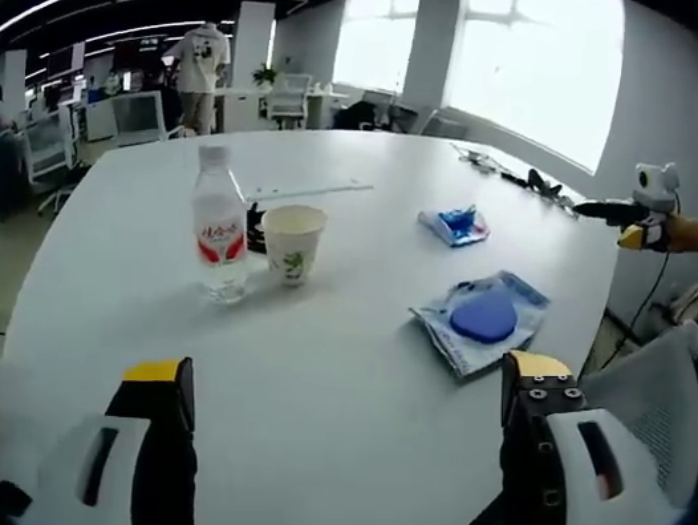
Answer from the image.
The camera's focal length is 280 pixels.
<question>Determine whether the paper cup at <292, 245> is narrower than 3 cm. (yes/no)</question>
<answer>No.</answer>
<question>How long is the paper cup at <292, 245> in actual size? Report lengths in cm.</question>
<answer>I'd put the paper cup at <292, 245> at 9.1 cm.</answer>
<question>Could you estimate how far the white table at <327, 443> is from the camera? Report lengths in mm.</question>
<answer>About 184 mm from the camera.</answer>
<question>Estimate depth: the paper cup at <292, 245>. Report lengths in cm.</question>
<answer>About 29.8 cm from the camera.</answer>
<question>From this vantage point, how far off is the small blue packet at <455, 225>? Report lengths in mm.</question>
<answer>The small blue packet at <455, 225> sits about 511 mm away.</answer>
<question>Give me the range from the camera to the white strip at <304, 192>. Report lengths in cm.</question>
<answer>Looks like 57.3 cm.</answer>
